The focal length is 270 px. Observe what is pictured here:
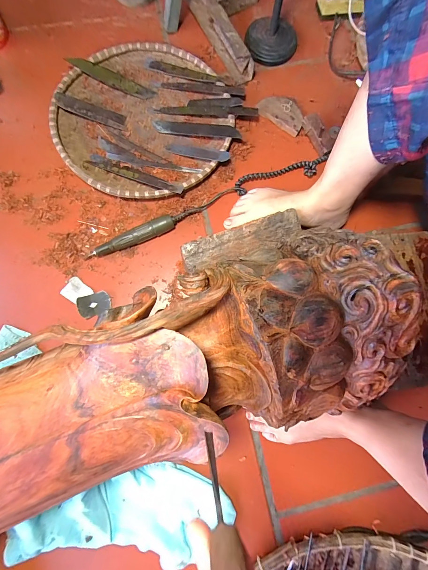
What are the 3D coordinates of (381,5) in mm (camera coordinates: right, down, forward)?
(138, -231, 219)

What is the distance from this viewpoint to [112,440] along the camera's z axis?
0.24 meters

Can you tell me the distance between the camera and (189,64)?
549 millimetres

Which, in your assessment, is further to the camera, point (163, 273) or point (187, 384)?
point (163, 273)

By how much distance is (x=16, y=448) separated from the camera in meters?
0.23

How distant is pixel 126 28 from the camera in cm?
57.8

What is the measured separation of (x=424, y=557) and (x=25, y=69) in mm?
1096

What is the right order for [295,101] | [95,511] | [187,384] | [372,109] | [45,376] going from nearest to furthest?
[187,384] → [45,376] → [372,109] → [95,511] → [295,101]

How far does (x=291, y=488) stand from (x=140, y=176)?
579mm

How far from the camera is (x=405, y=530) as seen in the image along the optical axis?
0.40 m

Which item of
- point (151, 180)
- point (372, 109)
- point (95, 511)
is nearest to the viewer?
point (372, 109)

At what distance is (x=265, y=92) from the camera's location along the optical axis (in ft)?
1.77

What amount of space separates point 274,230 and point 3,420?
399 millimetres

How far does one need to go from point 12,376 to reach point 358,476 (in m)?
0.50

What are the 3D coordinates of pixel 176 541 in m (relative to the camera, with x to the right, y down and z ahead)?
(-0.053, 0.364, 0.376)

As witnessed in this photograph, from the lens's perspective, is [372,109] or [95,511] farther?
[95,511]

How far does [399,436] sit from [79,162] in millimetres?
627

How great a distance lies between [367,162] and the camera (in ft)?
1.12

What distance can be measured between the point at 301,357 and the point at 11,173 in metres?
0.60

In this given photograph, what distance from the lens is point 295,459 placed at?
1.390 feet

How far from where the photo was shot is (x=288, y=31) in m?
0.55

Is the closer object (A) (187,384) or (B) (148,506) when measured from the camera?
(A) (187,384)

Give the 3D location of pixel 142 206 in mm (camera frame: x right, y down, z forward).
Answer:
(-134, -148, 496)
